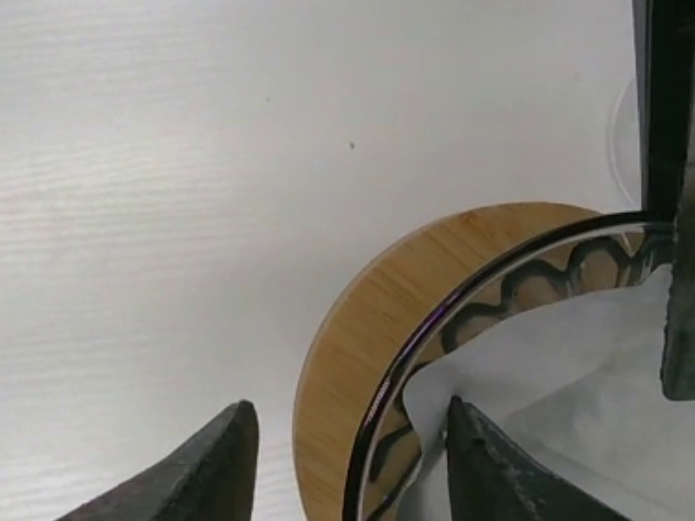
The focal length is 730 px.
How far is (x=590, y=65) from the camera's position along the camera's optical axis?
32.9 centimetres

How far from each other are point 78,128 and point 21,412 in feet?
0.390

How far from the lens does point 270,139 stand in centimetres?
31.0

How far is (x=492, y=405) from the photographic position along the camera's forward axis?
0.142m

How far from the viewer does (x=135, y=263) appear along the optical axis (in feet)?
0.994

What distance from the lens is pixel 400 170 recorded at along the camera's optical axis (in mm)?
318

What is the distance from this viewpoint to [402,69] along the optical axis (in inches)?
12.49

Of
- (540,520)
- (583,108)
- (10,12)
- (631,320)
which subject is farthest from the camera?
(583,108)

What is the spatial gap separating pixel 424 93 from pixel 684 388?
0.224 meters

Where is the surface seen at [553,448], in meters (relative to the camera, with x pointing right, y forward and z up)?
(0.042, 0.145, -0.039)

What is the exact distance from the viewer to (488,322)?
0.139 m

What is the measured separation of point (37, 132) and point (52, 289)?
6.3 cm

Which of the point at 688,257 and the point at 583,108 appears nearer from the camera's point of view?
the point at 688,257

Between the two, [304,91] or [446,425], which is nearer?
[446,425]

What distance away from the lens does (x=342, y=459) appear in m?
0.170

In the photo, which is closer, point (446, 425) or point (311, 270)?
point (446, 425)

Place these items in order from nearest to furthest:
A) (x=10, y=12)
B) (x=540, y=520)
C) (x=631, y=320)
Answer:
(x=540, y=520)
(x=631, y=320)
(x=10, y=12)

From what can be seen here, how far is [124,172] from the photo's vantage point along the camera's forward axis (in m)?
0.302

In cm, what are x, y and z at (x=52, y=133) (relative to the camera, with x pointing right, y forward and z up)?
(-11.8, 29.8, 5.0)

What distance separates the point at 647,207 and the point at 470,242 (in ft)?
0.160

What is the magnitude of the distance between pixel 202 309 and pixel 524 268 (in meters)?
0.194

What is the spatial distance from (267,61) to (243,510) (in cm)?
22.2

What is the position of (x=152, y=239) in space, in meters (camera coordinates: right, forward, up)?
(-0.080, 0.304, 0.008)
